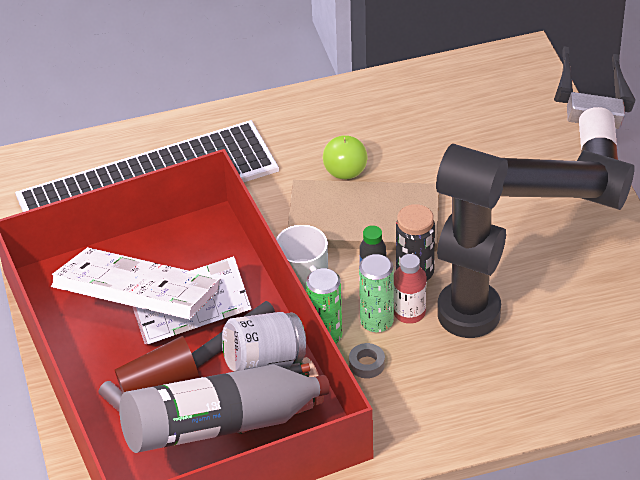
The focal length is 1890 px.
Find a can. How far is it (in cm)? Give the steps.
Position in the image: (327, 299)
Edge pixels: (314, 306), (341, 305)
Apparent size = sqrt((341 - 314)^2 + (306 - 305)^2) = 27 px
Physical size: about 4.3 cm
Distance from the camera = focal length * physical size / apparent size = 1890 * 4.3 / 27 = 301.0 cm
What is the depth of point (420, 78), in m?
3.414
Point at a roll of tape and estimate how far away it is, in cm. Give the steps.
Position in the image: (367, 352)
Edge pixels: (349, 360), (384, 360)
Apparent size = 384 - 349 = 35 px
Physical size: about 5.4 cm
Distance from the camera = focal length * physical size / apparent size = 1890 * 5.4 / 35 = 291.6 cm
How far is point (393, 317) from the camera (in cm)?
301.0
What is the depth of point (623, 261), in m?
3.094
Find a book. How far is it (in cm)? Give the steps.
Position in the image: (136, 283)
Edge pixels: (63, 266), (209, 299)
Apparent size = sqrt((209 - 63)^2 + (299 - 266)^2) = 150 px
Physical size: about 23.2 cm
Distance from the camera = focal length * physical size / apparent size = 1890 * 23.2 / 150 = 292.3 cm
